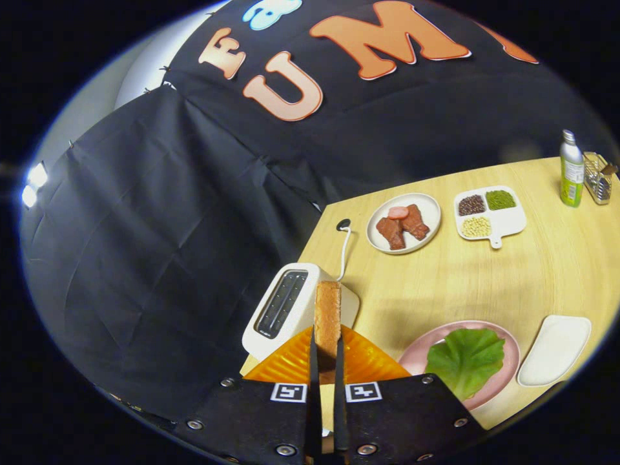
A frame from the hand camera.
Measured from the camera, the closer of pixel (227, 132) and pixel (434, 205) is pixel (434, 205).
Along the camera's viewing axis, pixel (308, 119) is 713 millimeters out.
The vector from pixel (308, 119) to pixel (374, 310) has a length of 773 millimeters.
Comparing how far pixel (374, 310) and pixel (195, 378) are from the camera, the nearer is pixel (374, 310).
Pixel (216, 236) appears at a camera distance of 908 millimeters.
